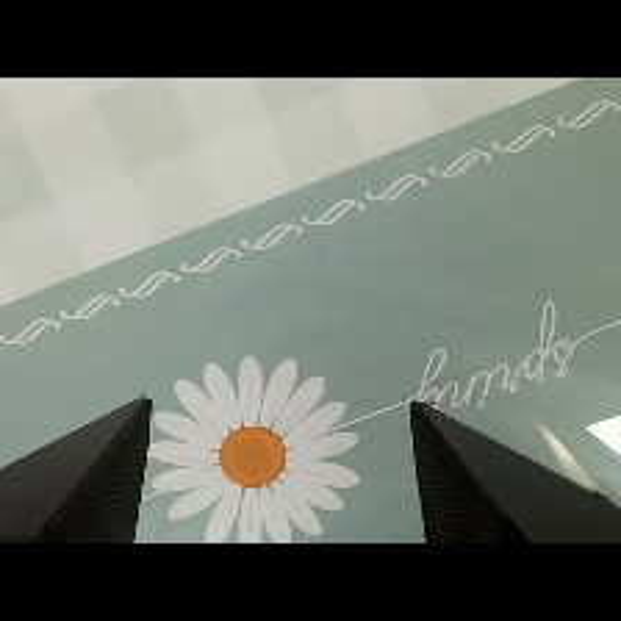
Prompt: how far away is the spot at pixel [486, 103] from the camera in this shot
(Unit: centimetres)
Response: Approximately 34.3 centimeters.

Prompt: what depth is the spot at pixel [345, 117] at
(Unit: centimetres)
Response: The camera is 34.2 centimeters from the spot at pixel [345, 117].

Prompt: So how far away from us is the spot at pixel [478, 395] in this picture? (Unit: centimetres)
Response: That's 37.9 centimeters.

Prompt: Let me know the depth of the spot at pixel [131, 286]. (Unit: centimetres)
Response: Roughly 35.7 centimeters.

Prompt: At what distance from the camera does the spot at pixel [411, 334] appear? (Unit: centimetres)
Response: About 36.9 centimeters.

